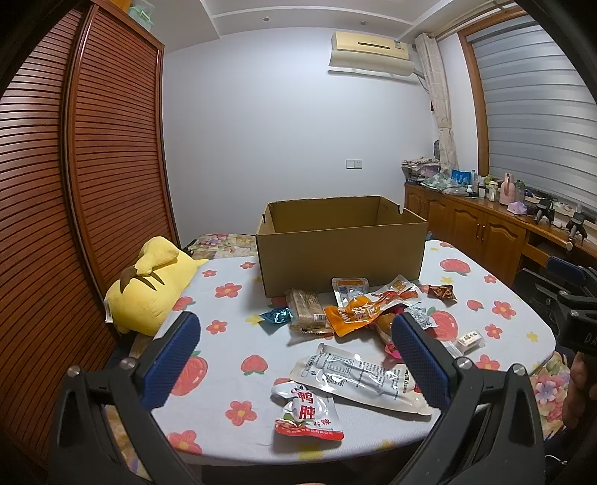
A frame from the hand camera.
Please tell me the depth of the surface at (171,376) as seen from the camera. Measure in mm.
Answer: 72 mm
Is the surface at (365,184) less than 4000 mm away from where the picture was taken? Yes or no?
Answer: yes
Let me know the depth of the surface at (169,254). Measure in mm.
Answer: 688 mm
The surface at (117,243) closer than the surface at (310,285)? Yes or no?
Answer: no
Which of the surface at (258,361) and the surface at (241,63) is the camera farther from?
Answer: the surface at (241,63)
